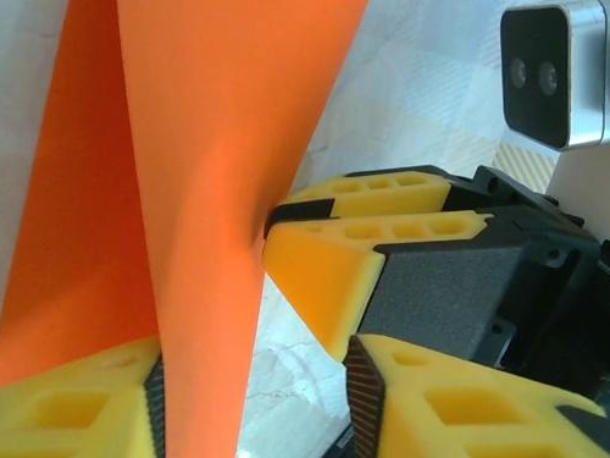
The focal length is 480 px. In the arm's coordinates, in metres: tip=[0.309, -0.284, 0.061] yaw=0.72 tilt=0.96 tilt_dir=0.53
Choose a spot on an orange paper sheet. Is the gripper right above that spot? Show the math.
Orange paper sheet: at (218, 66)
Spot straight below the gripper: (122, 271)
Offset right in the image ≈ 0.037 m
Offset up in the image ≈ 0.038 m
Image right, in the arm's axes = (cos(yaw), sin(yaw)) = (cos(0.72), sin(0.72)) = (0.752, 0.659)
Image up, in the arm's axes = (-sin(yaw), cos(yaw)) = (-0.659, 0.752)
Move = offset right × image right + offset up × image up = 0.037 × (0.752, 0.659) + 0.038 × (-0.659, 0.752) = (0.003, 0.053) m
New position = tip + move = (0.309, -0.284) + (0.003, 0.053) = (0.312, -0.231) m
Distance to move = √(0.003² + 0.053²) = 0.053 m
Lined up (within 0.02 m)? 0.053 ≥ 0.02, so no
